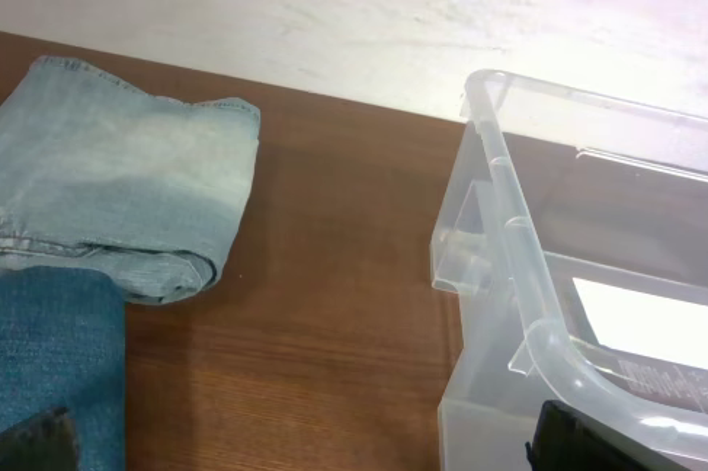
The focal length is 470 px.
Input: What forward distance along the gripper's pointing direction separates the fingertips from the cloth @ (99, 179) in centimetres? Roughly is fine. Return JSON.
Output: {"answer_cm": 23}
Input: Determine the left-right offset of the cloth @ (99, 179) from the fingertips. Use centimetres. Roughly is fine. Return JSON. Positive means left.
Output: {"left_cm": 14}
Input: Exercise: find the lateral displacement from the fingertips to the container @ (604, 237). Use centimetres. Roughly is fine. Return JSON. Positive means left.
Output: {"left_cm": -24}
